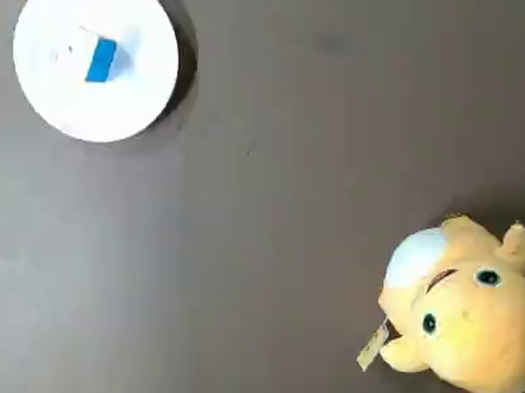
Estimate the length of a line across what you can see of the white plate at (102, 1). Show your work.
True span ≈ 18.3 cm
Edges: (13, 54), (177, 54)
Span in pixels = 177 - 13 = 164 px
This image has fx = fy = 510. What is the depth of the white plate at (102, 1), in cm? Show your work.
Depth = focal length × true span / span in pixels = 510 × 18.3 / 164 = 56.9 cm
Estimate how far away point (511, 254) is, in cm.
49.1
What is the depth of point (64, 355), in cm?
64.4
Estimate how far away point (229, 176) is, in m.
0.599
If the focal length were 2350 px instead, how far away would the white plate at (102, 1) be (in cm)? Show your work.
Depth = focal length × true span / span in pixels = 2350 × 18.3 / 164 = 262.2 cm
